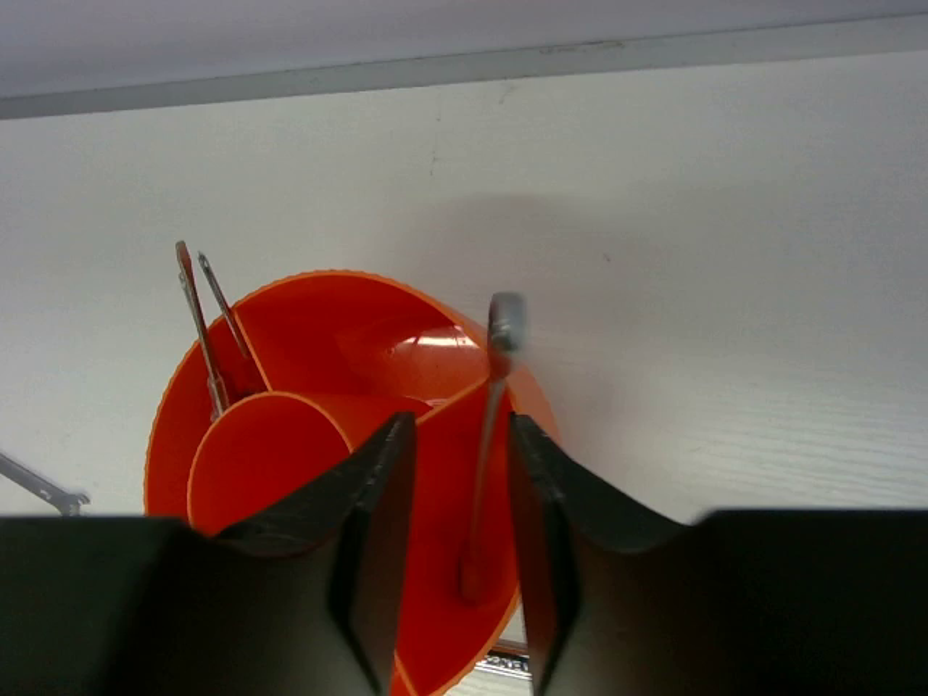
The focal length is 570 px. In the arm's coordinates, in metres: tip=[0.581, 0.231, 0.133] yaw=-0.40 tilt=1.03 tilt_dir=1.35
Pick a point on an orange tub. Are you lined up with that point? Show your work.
Orange tub: pixel (350, 311)
Spot straight below the gripper: (490, 426)
Offset right in the picture: about -0.065 m
Offset up in the picture: about 0.048 m
Picture right, in the arm's axes = (cos(yaw), sin(yaw)) = (cos(-0.40), sin(-0.40)) = (0.921, -0.389)
Picture up, in the arm's axes = (-sin(yaw), cos(yaw)) = (0.389, 0.921)
Move = offset right * picture right + offset up * picture up = -0.065 * (0.921, -0.389) + 0.048 * (0.389, 0.921) = (-0.041, 0.069) m
New position = tip + move = (0.581, 0.231) + (-0.041, 0.069) = (0.540, 0.300) m
Length of the move = sqrt((-0.041)^2 + 0.069^2) = 0.080 m
Lined up (within 0.02 m)? 0.080 >= 0.02, so no
